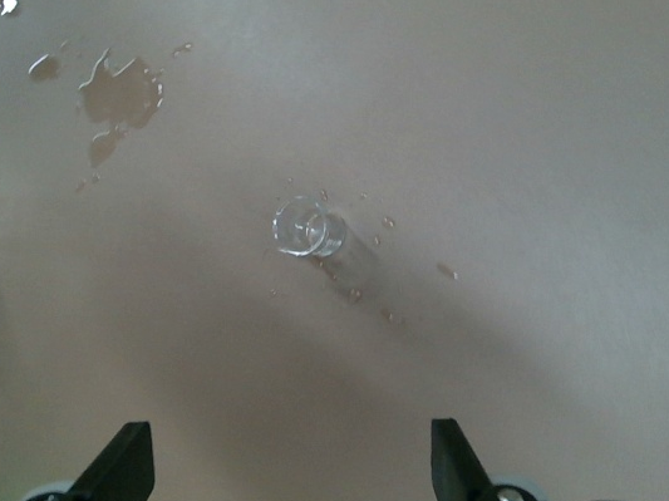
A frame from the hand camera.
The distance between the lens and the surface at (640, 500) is 37 cm.
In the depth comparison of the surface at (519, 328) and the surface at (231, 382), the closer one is the surface at (519, 328).
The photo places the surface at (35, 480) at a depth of 58 cm.
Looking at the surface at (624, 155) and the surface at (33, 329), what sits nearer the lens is the surface at (624, 155).
